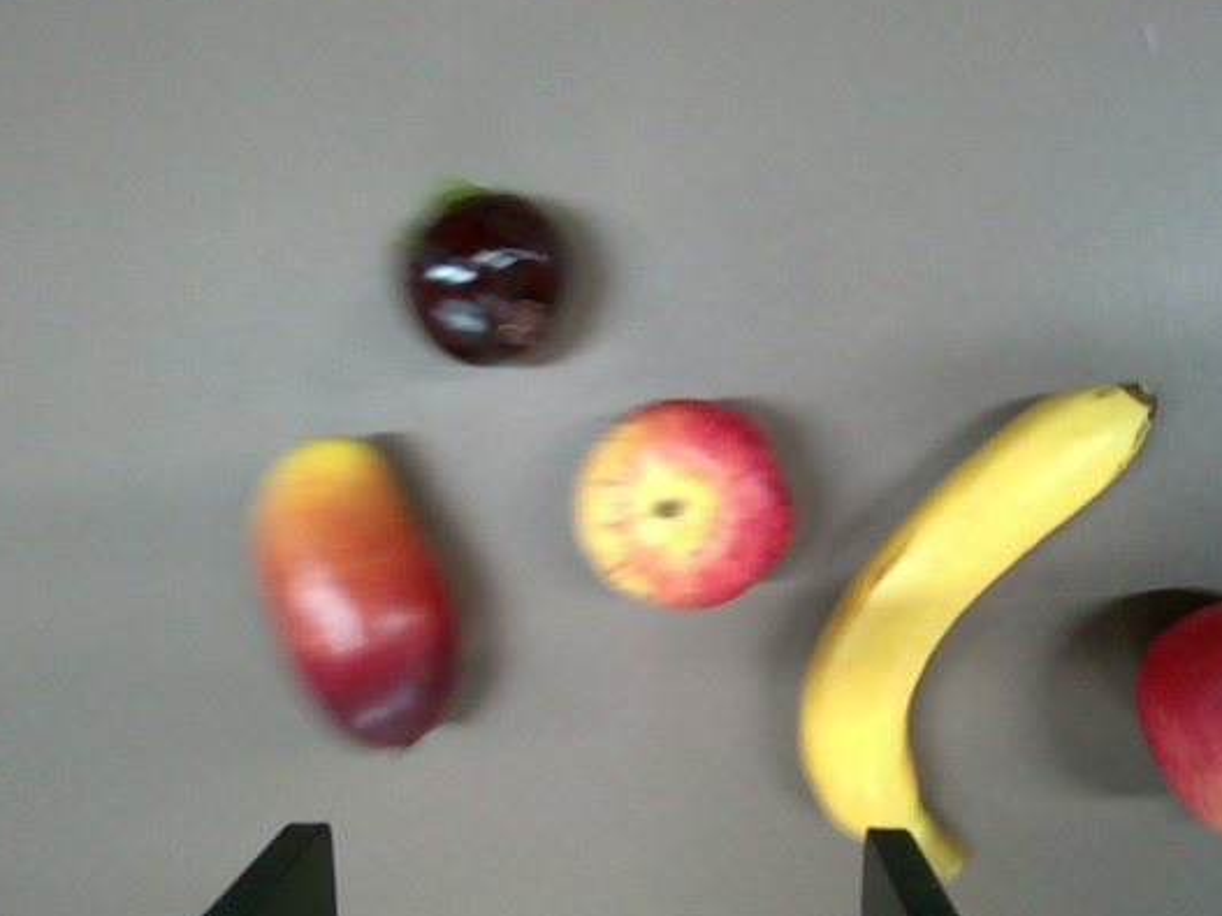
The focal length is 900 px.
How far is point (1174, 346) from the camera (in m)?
0.309
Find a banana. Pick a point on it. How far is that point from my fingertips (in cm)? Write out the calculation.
Where the fingertips would meet: pixel (597, 874), depth ≈ 16.4 cm
Banana: pixel (928, 638), depth ≈ 30.7 cm
Ahead = object depth − fingertip depth = 30.7 − 16.4 = 14.3 cm
Right of the fingertips ≈ 10.4 cm
Down from the fingertips ≈ -2.6 cm
Straight-line distance = √(ahead² + right² + down²) = √(14.3² + 10.4² + (-2.6)²) = 17.9 cm
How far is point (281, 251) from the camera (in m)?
0.360
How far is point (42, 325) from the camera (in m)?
0.385
